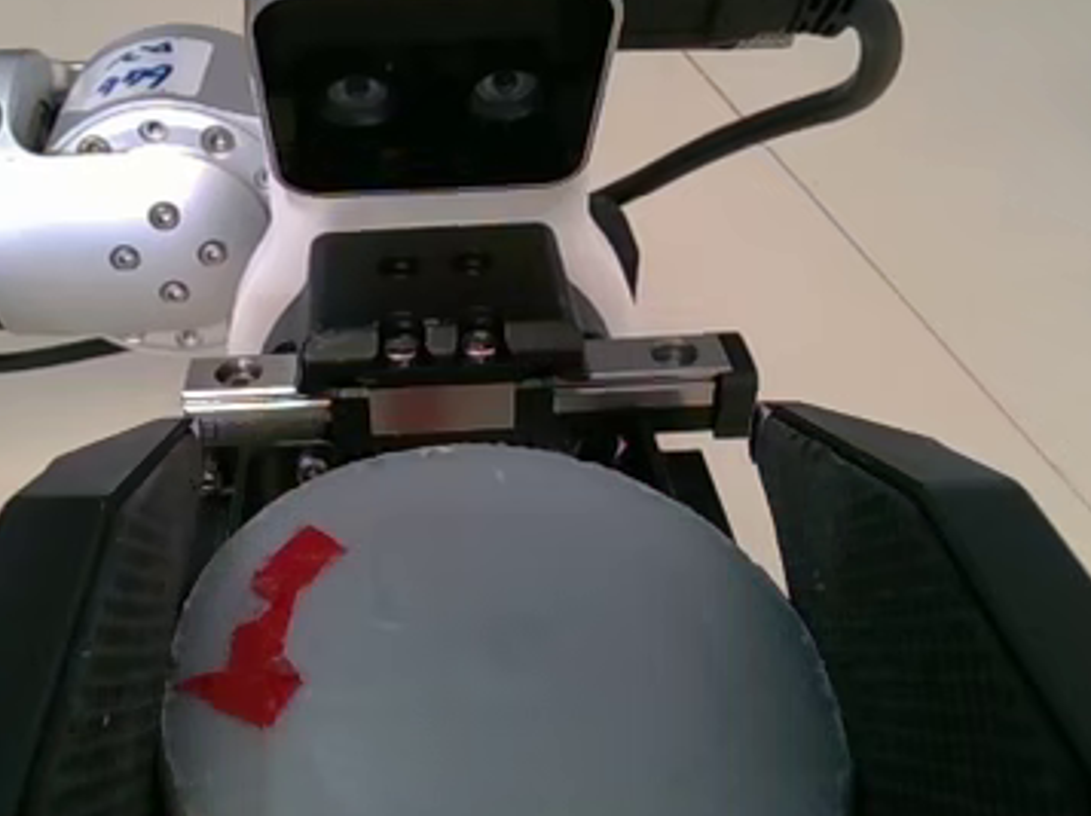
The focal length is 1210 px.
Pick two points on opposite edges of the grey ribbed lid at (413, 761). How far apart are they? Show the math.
True span: about 4.4 cm
Endpoints: (169, 765), (845, 755)
Span in pixels = sqrt((845 - 169)^2 + (765 - 755)^2) = 676 px
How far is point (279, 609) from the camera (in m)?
0.08
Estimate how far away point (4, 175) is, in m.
0.23
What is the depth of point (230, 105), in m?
0.23
